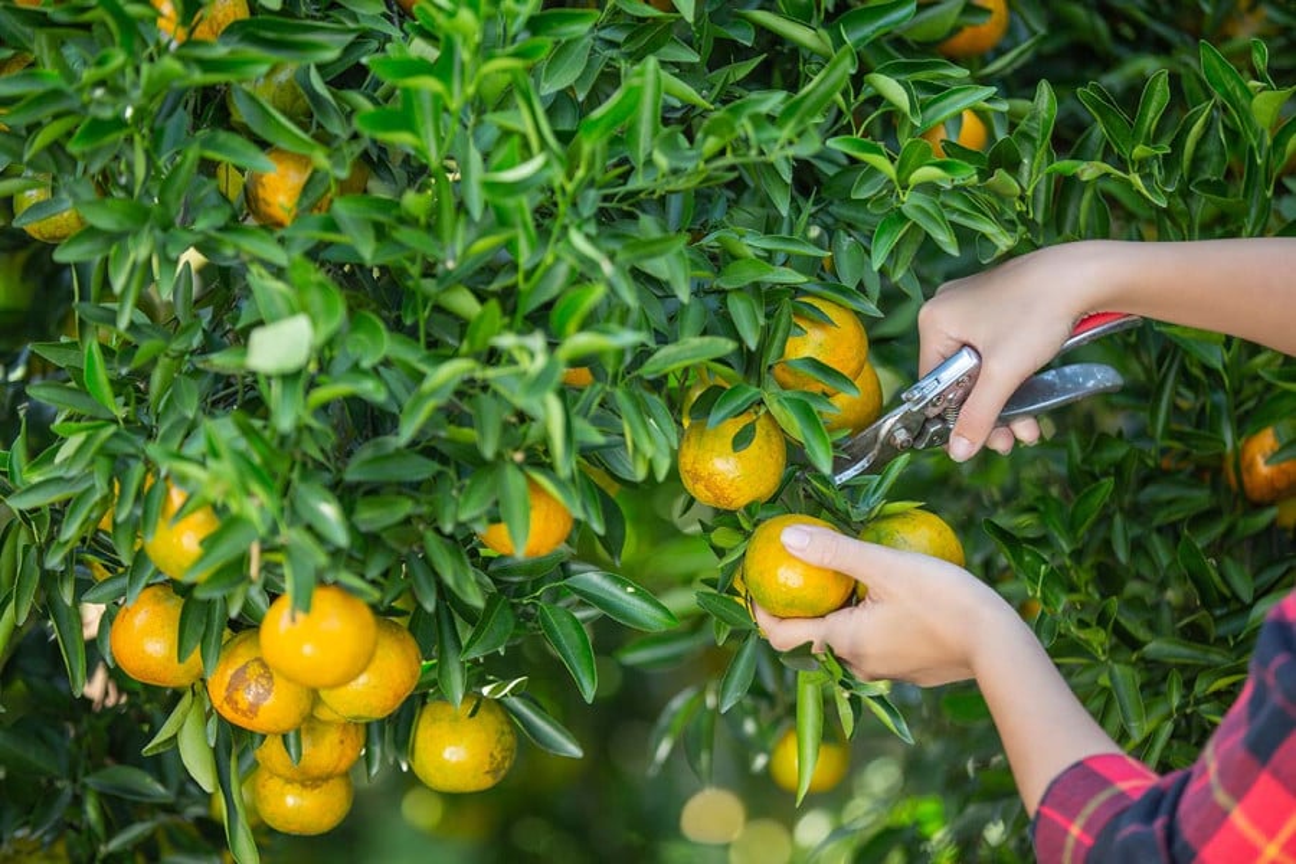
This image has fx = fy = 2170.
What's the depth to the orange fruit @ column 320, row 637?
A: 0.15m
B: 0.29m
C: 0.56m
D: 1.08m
D
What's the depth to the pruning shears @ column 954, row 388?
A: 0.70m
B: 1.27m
B
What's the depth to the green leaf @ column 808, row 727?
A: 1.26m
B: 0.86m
A
